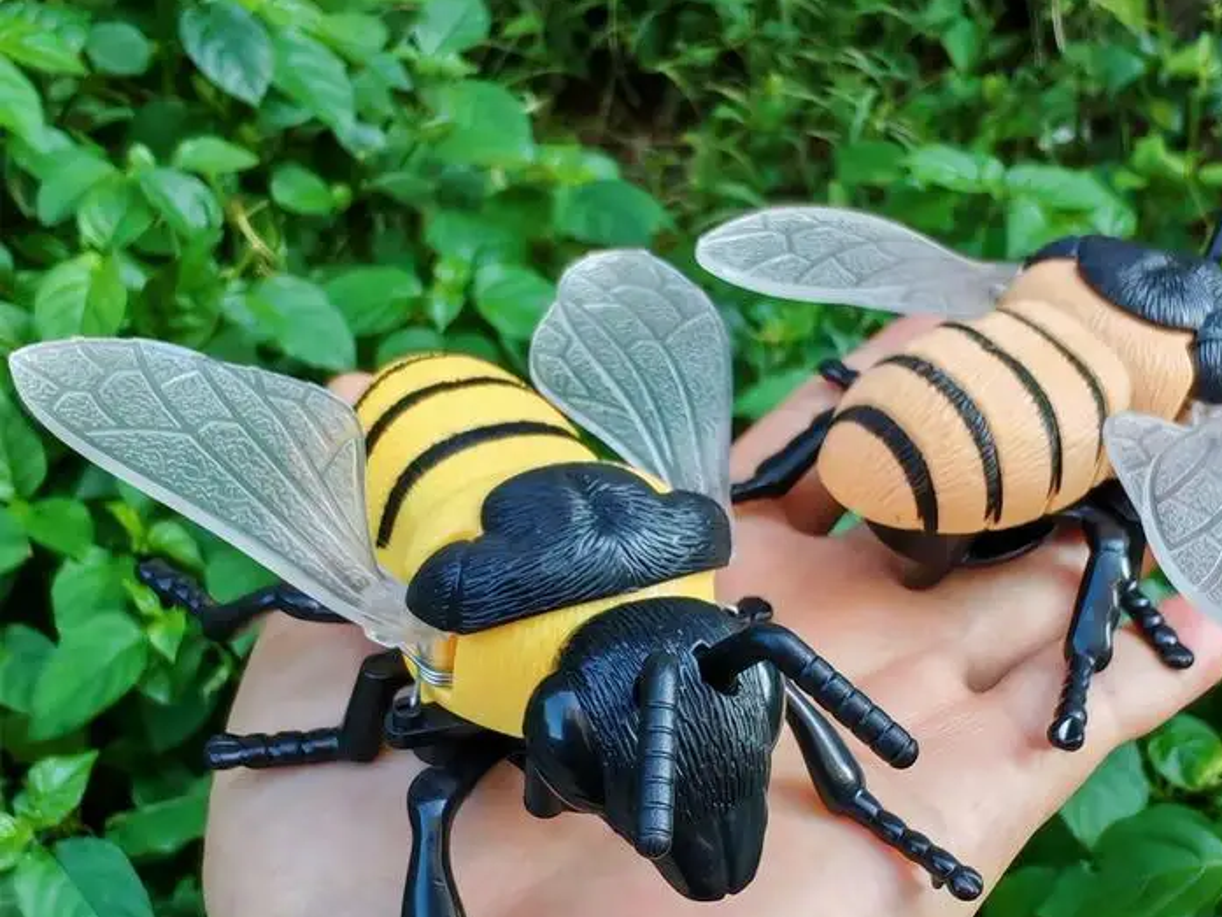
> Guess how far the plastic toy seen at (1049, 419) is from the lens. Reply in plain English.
From the lens, the plastic toy seen at (1049, 419) is about 26.7 cm away.
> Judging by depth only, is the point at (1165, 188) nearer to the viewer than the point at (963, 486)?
No
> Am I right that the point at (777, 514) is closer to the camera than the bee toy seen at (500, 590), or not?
No
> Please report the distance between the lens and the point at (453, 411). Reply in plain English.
In this image, the depth of the point at (453, 411) is roughly 25.8 cm.
